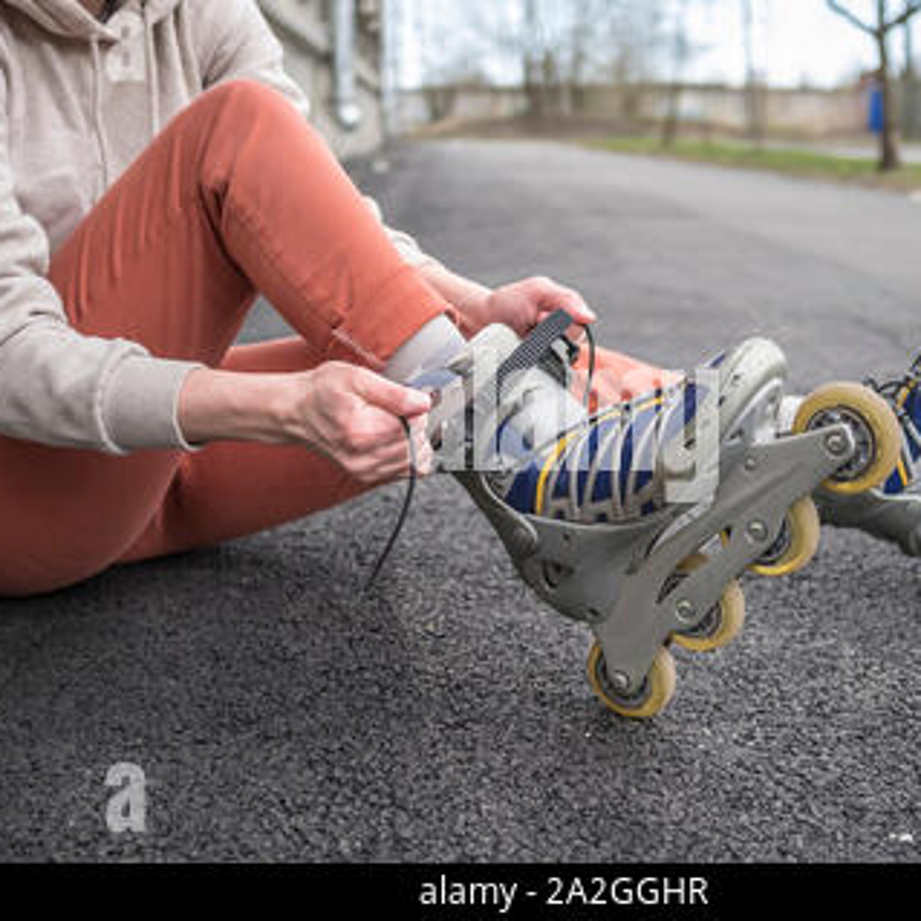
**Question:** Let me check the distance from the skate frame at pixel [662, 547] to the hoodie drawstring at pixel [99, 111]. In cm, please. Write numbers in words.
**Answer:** Fifty-eight centimetres

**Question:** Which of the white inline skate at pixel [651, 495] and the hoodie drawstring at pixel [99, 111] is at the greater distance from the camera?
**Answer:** The hoodie drawstring

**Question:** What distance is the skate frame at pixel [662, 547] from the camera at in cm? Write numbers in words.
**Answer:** One hundred eleven centimetres

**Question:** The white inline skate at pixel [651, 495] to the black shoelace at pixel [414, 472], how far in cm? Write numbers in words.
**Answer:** Sixteen centimetres

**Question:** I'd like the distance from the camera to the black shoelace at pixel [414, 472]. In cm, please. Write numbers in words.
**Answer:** One hundred five centimetres

